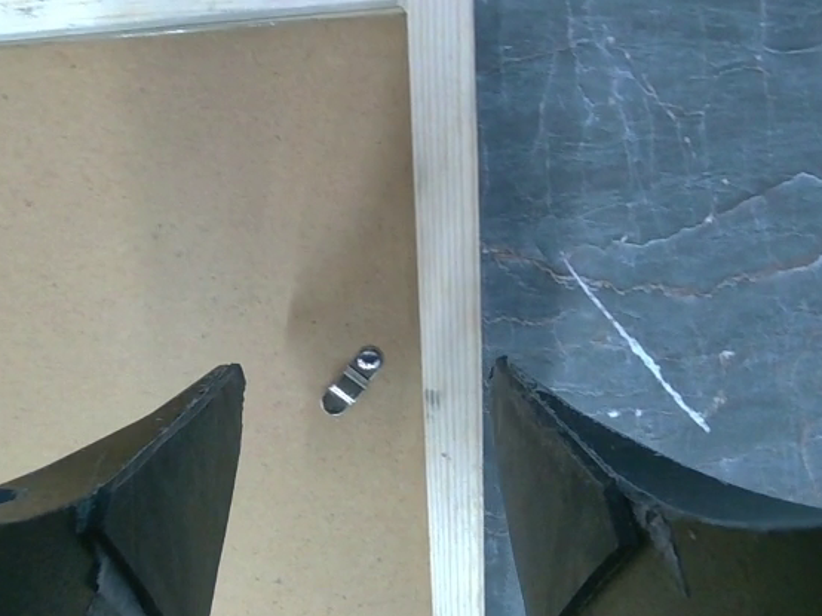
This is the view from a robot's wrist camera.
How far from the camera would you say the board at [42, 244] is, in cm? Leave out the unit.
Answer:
17.3
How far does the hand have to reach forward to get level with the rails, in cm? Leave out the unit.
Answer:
1.5
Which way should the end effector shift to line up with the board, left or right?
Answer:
left
